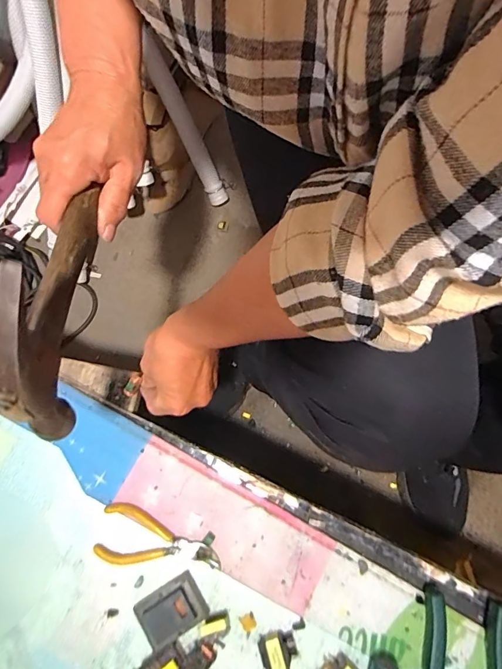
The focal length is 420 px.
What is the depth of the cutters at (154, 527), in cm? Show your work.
Opposite edges: (93, 550), (217, 554)
Physical size ≈ 11.5 cm
Size in pixels = √((217 - 93)² + (554 - 550)²) = 124 px
Distance from the camera = focal length × physical size / size in pixels = 420 × 11.5 / 124 = 39.0 cm
